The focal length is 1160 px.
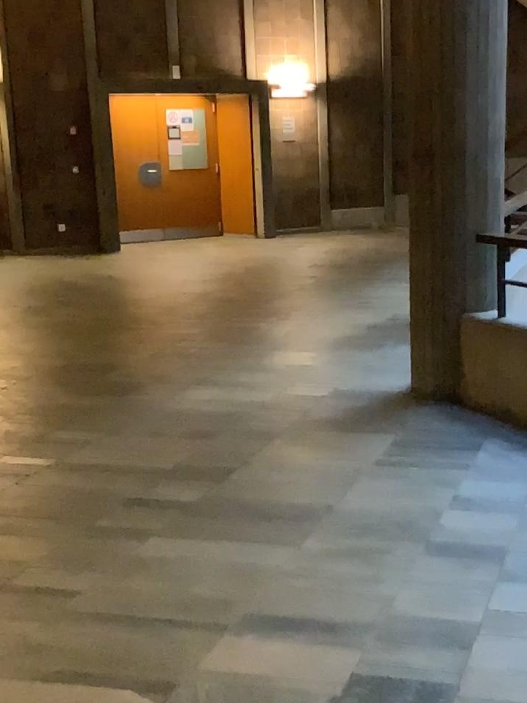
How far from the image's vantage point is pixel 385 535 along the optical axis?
4370 mm

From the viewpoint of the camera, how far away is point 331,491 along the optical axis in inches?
193

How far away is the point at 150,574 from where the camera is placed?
4.09 metres

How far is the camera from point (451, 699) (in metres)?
3.07

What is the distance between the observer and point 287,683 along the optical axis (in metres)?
3.23
